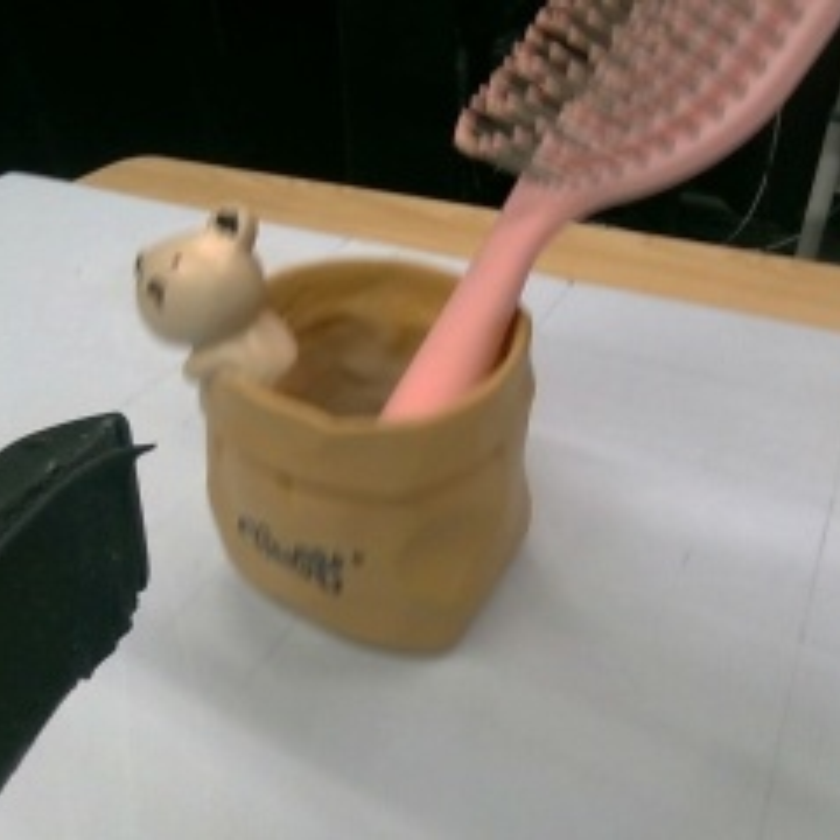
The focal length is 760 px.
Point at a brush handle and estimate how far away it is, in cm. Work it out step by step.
Location: (453, 358)
Edges: (449, 297), (506, 331)
Apparent span = sqrt((506 - 449)**2 + (331 - 297)**2) = 66 px
True span ~ 1.5 cm
Depth = focal length * true span / apparent span = 760 * 1.5 / 66 = 17.3 cm
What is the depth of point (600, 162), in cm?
15.5
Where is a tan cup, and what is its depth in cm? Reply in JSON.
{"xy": [372, 512], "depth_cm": 15.8}
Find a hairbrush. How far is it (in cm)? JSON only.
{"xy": [638, 82], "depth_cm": 15.2}
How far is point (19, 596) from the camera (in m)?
0.065
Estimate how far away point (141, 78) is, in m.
1.311
